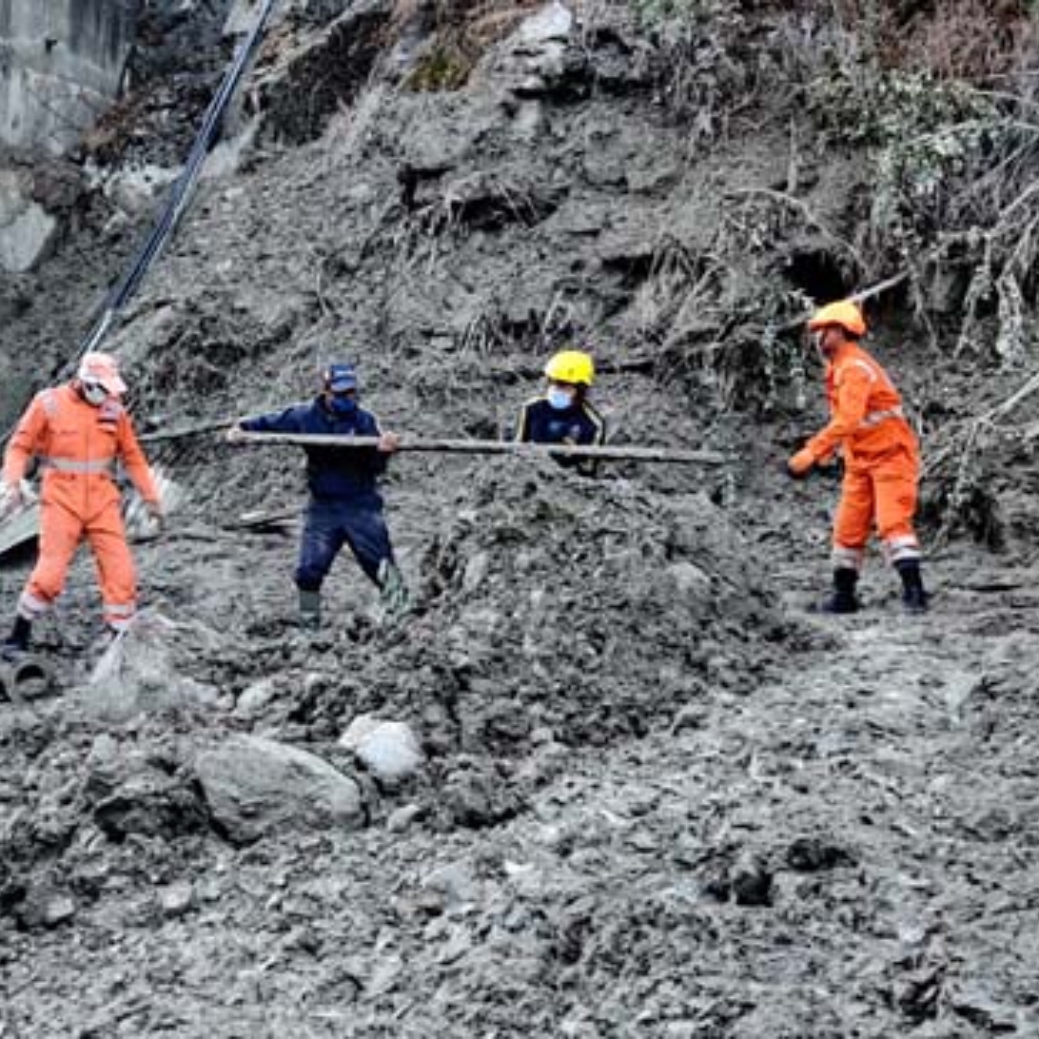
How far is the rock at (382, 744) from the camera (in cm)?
529.7
